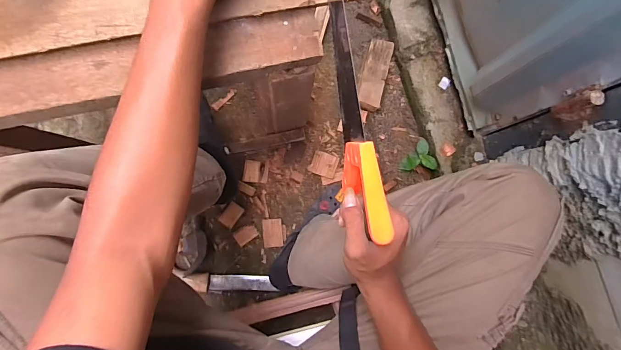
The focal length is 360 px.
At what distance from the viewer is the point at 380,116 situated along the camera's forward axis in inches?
33.62

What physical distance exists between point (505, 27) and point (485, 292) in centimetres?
43.5

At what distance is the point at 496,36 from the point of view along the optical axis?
2.041 ft

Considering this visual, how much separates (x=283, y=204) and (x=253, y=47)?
46.5 cm

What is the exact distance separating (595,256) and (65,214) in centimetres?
68.6

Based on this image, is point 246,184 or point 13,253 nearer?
point 13,253

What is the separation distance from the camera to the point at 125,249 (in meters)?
0.26

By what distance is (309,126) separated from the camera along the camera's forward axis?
83.6 cm

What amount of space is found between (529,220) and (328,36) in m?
0.61

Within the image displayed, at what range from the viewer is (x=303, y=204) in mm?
814

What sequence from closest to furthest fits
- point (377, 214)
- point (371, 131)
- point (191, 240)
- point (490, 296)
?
point (377, 214) < point (490, 296) < point (191, 240) < point (371, 131)

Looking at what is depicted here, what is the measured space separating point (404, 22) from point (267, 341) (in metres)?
0.71

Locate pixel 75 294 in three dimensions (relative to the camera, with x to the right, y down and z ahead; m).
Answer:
(-0.155, 0.079, 0.239)

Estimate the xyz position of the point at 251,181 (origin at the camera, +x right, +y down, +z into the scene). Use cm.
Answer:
(-13.2, 1.5, 81.2)

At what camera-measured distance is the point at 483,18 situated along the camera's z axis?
639mm

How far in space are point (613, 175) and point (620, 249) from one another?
0.11m

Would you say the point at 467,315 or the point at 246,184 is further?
the point at 246,184

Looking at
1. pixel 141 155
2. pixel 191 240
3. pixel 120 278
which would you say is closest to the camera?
pixel 120 278

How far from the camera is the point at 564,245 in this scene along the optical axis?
1.993 ft

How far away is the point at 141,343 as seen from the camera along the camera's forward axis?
244mm

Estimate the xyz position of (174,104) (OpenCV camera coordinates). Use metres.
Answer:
(-0.111, -0.057, 0.295)

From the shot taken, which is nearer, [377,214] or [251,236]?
[377,214]

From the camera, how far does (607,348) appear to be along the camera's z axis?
58.4 cm
